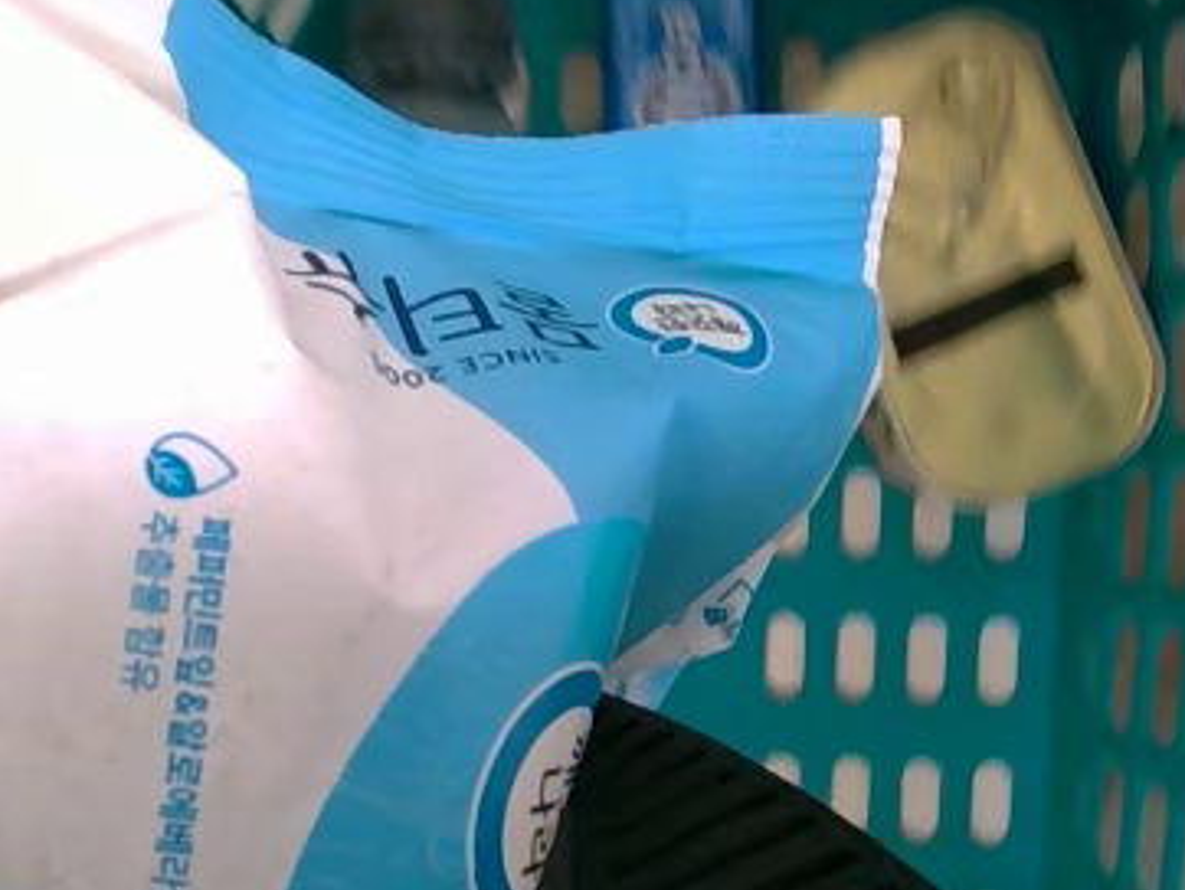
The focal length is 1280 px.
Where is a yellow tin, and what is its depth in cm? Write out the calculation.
Position in the image: (990, 256)
Endpoints: (892, 35), (1045, 491)
Apparent size = √((1045 - 892)² + (491 - 35)²) = 481 px
Actual size ≈ 10.4 cm
Depth = focal length × actual size / apparent size = 1280 × 10.4 / 481 = 27.7 cm
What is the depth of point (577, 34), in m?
0.316
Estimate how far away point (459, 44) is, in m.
0.300
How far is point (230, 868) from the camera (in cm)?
8.4
